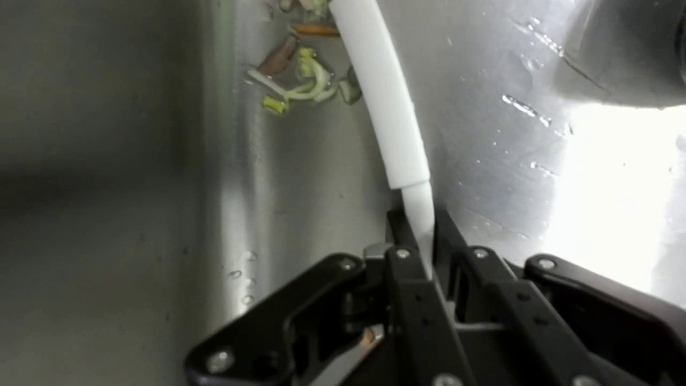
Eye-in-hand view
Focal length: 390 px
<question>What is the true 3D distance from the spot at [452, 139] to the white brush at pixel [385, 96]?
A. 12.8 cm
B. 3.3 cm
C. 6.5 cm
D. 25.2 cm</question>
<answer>B. 3.3 cm</answer>
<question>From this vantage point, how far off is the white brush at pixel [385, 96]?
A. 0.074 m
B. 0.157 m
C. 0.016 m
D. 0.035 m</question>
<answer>B. 0.157 m</answer>
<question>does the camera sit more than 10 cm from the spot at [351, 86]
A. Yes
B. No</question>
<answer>A. Yes</answer>
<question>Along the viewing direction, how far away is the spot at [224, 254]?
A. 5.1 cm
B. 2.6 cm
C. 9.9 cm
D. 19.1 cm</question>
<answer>D. 19.1 cm</answer>
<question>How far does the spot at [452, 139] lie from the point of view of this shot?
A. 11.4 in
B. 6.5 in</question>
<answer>B. 6.5 in</answer>
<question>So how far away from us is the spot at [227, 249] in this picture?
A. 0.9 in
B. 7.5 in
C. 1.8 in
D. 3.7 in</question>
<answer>B. 7.5 in</answer>
